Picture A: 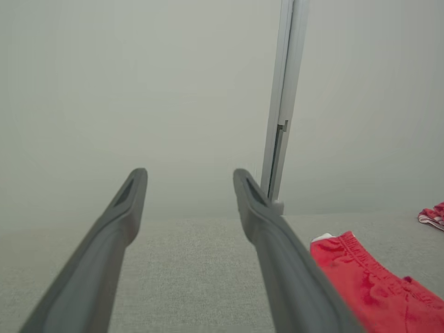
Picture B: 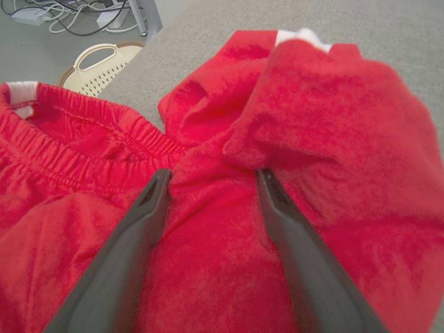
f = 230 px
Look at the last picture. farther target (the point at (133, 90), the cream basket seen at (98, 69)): The cream basket seen at (98, 69)
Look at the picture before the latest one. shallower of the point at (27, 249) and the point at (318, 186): The point at (27, 249)
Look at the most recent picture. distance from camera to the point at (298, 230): 7 centimetres
